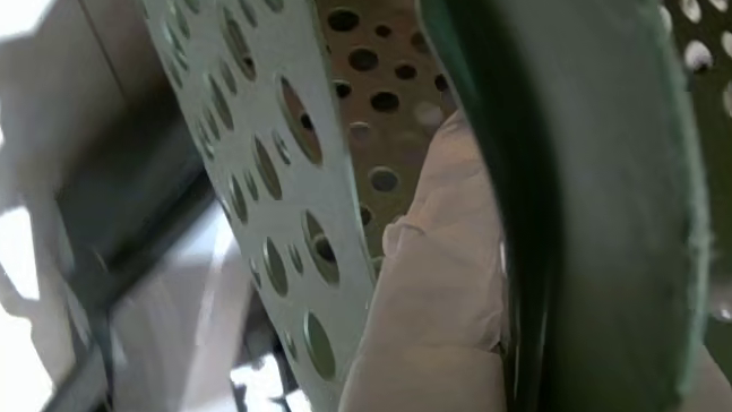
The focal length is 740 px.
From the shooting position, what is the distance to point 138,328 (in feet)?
1.622

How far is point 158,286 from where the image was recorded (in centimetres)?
48.6

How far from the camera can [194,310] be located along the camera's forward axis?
0.506 metres

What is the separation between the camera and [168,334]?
50.5 centimetres

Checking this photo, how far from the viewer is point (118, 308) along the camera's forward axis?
1.577 ft

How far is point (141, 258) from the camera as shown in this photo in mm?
479

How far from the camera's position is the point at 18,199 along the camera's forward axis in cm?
64.8
